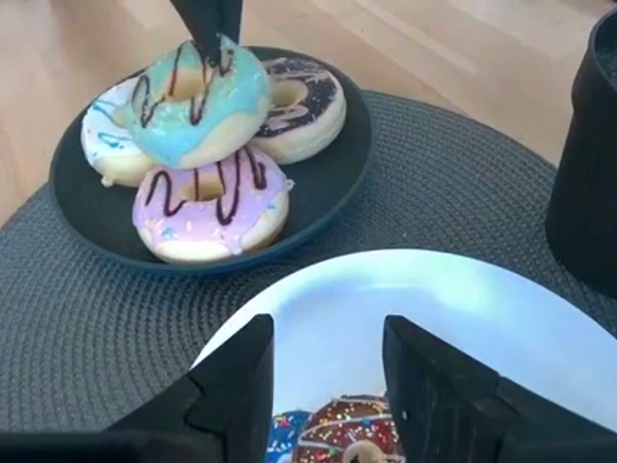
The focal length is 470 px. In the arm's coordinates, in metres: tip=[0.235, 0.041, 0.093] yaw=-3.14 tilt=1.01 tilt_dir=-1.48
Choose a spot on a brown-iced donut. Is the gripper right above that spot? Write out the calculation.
Brown-iced donut: pixel (354, 459)
Spot straight below the gripper: (349, 423)
Gap right in the image ≈ 0.001 m
Gap up in the image ≈ -0.011 m
Image right, in the arm's axes = (cos(yaw), sin(yaw)) = (cos(-3.14), sin(-3.14)) = (-1.000, -0.002)
Image up, in the arm's axes = (-sin(yaw), cos(yaw)) = (0.002, -1.000)
Move = gap right × image right + gap up × image up = 0.001 × (-1.000, -0.002) + (-0.011) × (0.002, -1.000) = (-0.001, 0.011) m
New position = tip + move = (0.235, 0.041) + (-0.001, 0.011) = (0.234, 0.052) m
Distance to move = √((-0.001)² + 0.011²) = 0.011 m
Lined up (within 0.02 m)? 0.011 < 0.02, so yes
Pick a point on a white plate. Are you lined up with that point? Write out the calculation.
White plate: pixel (509, 311)
Spot straight below the gripper: (349, 423)
Gap right in the image ≈ 0.077 m
Gap up in the image ≈ 0.059 m
Image right, in the arm's axes = (cos(yaw), sin(yaw)) = (cos(-3.14), sin(-3.14)) = (-1.000, -0.002)
Image up, in the arm's axes = (-sin(yaw), cos(yaw)) = (0.002, -1.000)
Move = gap right × image right + gap up × image up = 0.077 × (-1.000, -0.002) + 0.059 × (0.002, -1.000) = (-0.077, -0.059) m
New position = tip + move = (0.235, 0.041) + (-0.077, -0.059) = (0.158, -0.018) m
Distance to move = √((-0.077)² + (-0.059)²) = 0.097 m
Lined up (within 0.02 m)? 0.097 ≥ 0.02, so no
